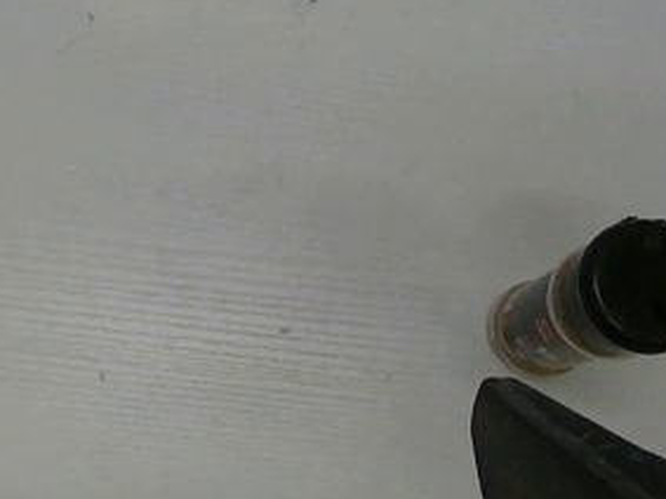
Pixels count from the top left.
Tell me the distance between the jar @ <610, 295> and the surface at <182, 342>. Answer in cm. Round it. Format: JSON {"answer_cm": 17}
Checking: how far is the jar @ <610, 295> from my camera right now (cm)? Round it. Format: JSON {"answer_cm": 28}
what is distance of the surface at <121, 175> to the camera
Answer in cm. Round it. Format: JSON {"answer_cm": 37}
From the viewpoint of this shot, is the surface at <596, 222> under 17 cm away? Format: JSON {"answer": false}
